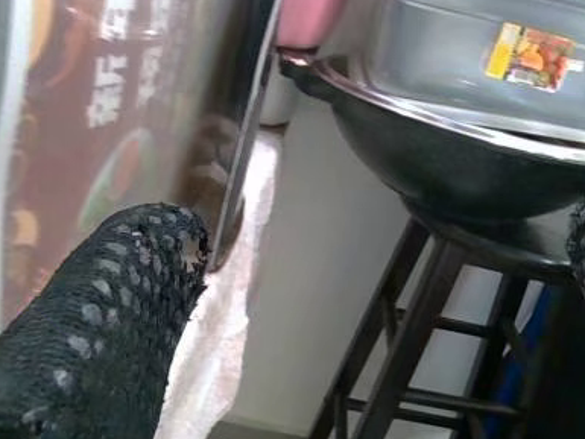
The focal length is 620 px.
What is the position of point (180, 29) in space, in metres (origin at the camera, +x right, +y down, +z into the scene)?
(-0.051, -0.087, 0.282)

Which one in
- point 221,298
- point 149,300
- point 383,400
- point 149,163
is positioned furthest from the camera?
point 383,400

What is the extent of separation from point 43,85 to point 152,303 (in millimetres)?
116

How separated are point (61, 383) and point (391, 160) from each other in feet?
1.972

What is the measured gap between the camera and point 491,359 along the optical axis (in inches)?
37.88

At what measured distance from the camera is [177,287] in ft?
0.294

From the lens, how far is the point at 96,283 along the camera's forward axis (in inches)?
2.84

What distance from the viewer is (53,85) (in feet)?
0.586

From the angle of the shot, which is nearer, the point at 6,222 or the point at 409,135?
the point at 6,222

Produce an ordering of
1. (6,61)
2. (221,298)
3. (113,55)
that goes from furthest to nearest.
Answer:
(221,298) → (113,55) → (6,61)

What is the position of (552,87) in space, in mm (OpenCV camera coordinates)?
(272, -139, 625)

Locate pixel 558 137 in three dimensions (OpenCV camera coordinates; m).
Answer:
(0.281, -0.087, 0.633)

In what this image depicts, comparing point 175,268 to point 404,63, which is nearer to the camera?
point 175,268

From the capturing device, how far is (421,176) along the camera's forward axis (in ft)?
2.086

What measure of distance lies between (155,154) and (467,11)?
1.375ft

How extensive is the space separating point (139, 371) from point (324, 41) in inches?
26.63

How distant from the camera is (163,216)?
0.092m

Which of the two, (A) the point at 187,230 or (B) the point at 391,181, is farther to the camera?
(B) the point at 391,181

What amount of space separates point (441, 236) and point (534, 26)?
0.793 ft

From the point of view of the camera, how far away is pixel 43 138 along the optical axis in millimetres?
182

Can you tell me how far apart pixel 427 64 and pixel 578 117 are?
0.175 m

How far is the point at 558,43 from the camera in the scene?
23.69 inches

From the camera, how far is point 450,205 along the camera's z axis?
0.661m
